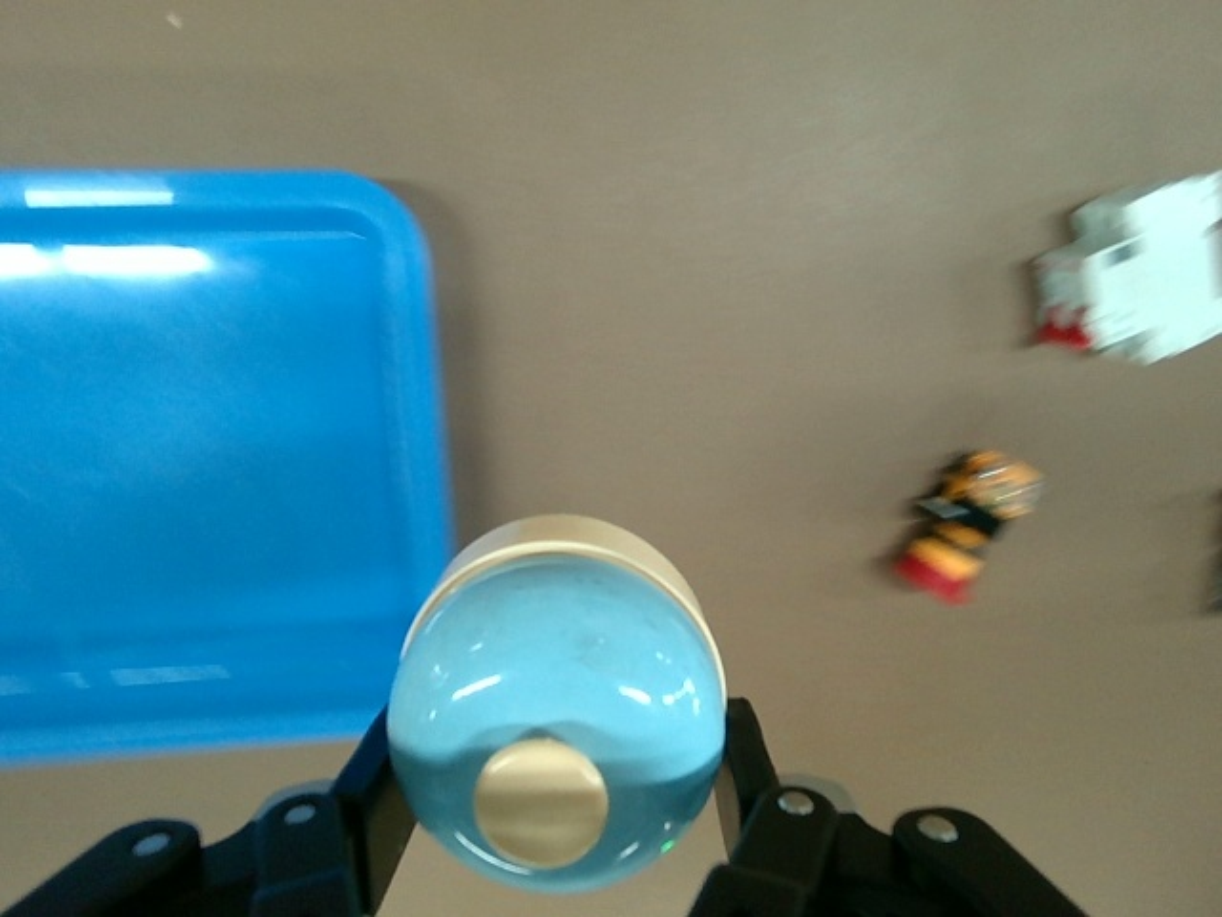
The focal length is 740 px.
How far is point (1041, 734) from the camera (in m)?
0.45
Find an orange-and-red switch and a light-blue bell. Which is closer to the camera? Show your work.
Orange-and-red switch: at (963, 520), depth ≈ 36.9 cm
Light-blue bell: at (554, 705), depth ≈ 11.3 cm
Compare the depths: 11.3 < 36.9
Closer to the camera: light-blue bell
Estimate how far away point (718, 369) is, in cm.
36.4
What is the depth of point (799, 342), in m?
0.36
